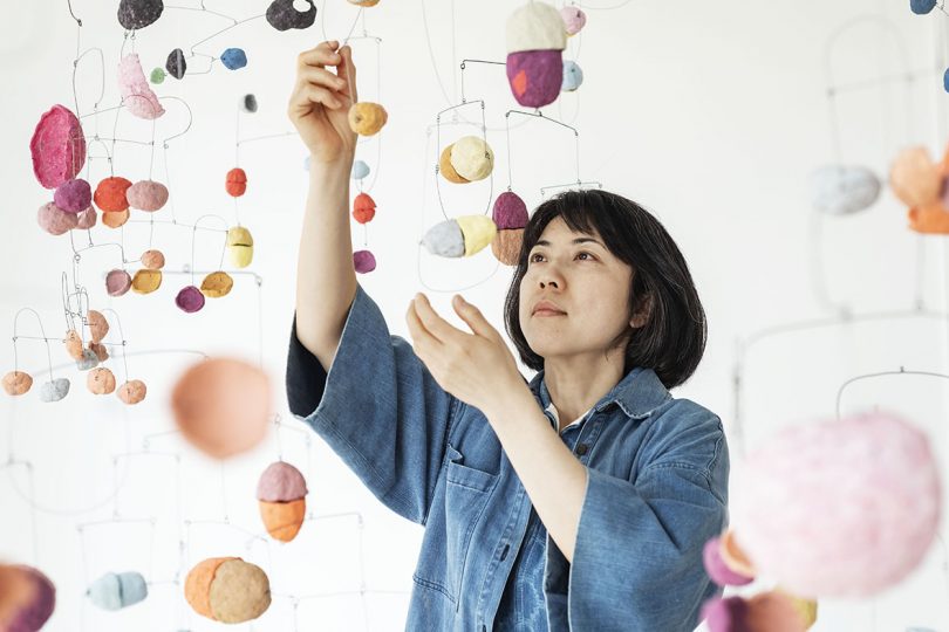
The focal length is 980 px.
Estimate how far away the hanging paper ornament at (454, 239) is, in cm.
71.0
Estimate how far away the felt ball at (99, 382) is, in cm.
97.1
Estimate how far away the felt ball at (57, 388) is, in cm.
96.9
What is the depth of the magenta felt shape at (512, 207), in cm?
90.9
